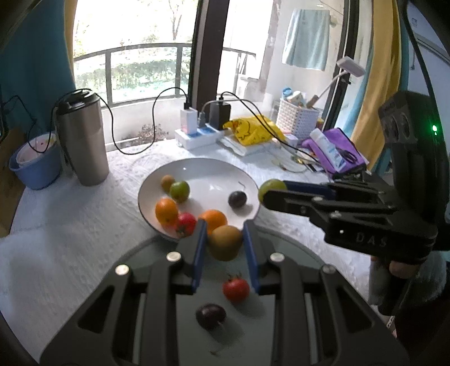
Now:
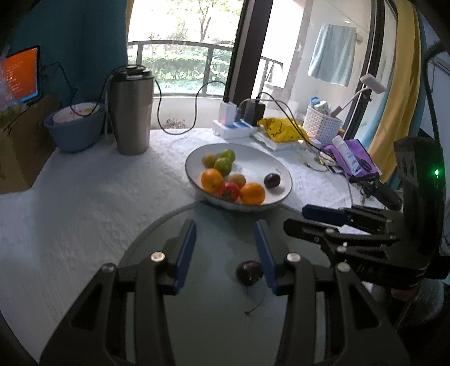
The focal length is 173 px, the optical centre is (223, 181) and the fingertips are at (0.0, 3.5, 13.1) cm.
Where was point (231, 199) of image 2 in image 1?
[185, 235]
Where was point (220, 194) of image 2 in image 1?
[174, 229]
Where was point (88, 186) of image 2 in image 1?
[55, 227]
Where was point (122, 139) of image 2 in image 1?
[79, 171]
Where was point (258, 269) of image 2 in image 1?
[218, 313]
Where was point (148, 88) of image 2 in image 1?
[94, 114]
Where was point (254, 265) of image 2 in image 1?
[213, 309]
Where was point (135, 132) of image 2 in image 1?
[90, 161]
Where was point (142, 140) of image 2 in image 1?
[99, 168]
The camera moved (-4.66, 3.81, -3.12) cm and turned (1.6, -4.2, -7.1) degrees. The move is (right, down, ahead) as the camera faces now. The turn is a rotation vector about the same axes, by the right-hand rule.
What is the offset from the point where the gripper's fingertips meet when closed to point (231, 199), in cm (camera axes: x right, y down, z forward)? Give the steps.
Match in image 1: (185, 235)
Lens distortion: small
Without the rotation = (185, 235) rotated by (-1.6, 4.2, 7.1) degrees = (191, 235)
Parallax in x = 191 - 231 = -40 px
Pixels from centre = 191 - 223 = -32 px
Depth = (focal length × move right - pixels from centre × move ahead) / parallax = (173 × (-4.66) - (-32) × (-3.12)) / (-40) = (-806.18 - 99.84) / (-40) = -906.02 / (-40) = 22.7 cm
Right of the camera = (x - centre x) × depth / focal length = (231 - 223) × 22.7 / 173 = 1.0 cm
Down from the camera = (y - centre y) × depth / focal length = (199 - 181) × 22.7 / 173 = 2.4 cm
From the fingertips = (right, down, depth) - fingertips = (1.0, 2.4, 22.7) - (0.0, 3.5, 13.1) = (1.0, -1.1, 9.6) cm
Is that point where the fingertips would close? no
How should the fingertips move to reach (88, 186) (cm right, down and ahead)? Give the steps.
Match in image 1: (55, 227)
Lens distortion: too large to triangulate
Depth ≈ 21.7 cm
Right of the camera ≈ -21.8 cm
Down from the camera ≈ 0.8 cm
From the fingertips = (right, down, depth) - fingertips = (-21.8, 0.8, 21.7) - (0.0, 3.5, 13.1) = (-21.8, -2.7, 8.6) cm
Is that point where the fingertips would close? no
